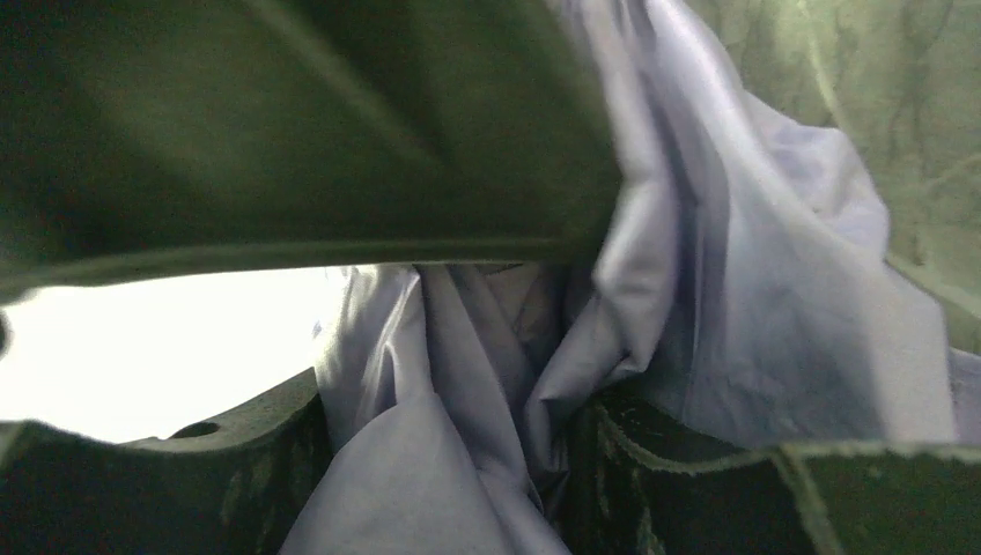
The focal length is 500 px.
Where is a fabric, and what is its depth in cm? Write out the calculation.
Pixel: (740, 283)
Edges: (316, 348), (872, 186)
Size in the image = √((872 - 316)² + (348 - 186)²) = 579 px
Physical size ≈ 9.7 cm
Distance = focal length × physical size / size in the image = 500 × 9.7 / 579 = 8.4 cm
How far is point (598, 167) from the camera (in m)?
0.075
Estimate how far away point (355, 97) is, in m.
0.062
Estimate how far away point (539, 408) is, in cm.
9.8
